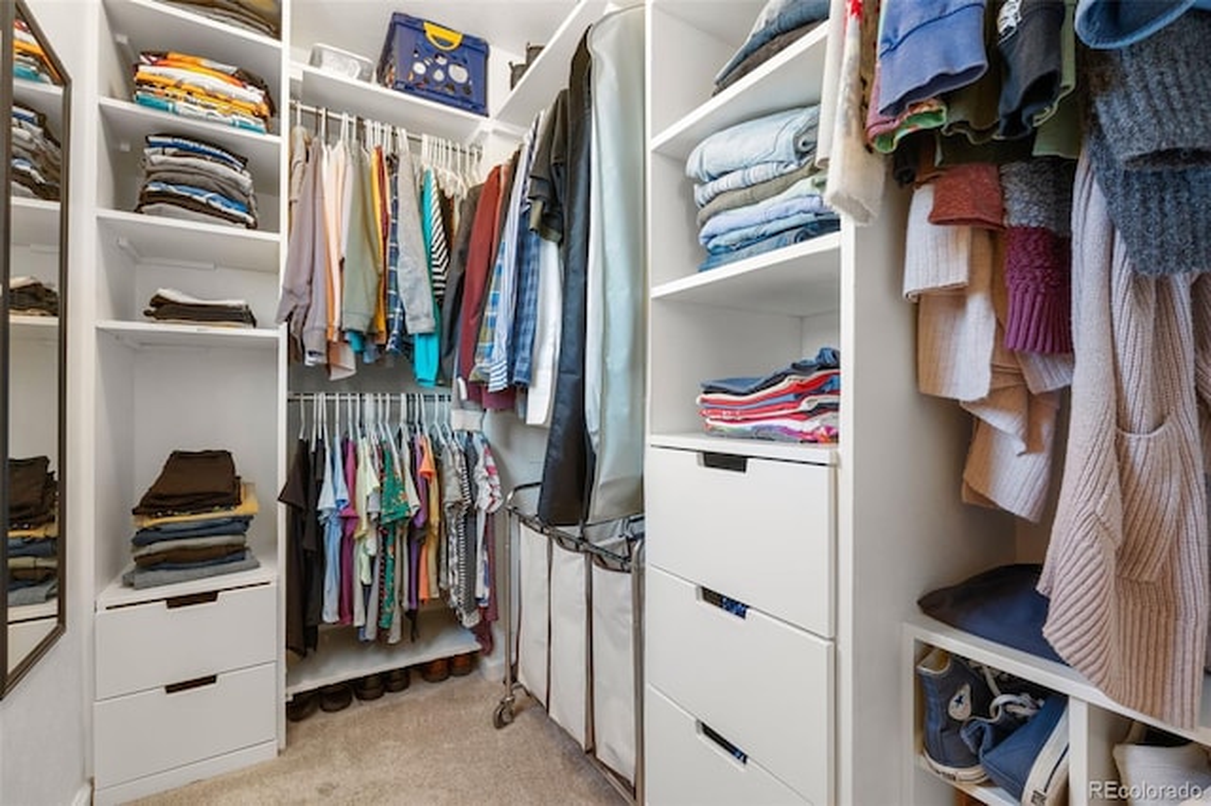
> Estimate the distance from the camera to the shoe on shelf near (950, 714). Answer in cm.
125 centimeters.
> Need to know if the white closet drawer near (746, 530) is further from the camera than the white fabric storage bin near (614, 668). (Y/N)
N.
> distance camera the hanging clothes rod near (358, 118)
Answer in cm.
254 centimeters.
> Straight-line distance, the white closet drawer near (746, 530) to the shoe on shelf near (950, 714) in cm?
52 centimeters.
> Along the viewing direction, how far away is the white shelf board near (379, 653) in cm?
253 centimeters.
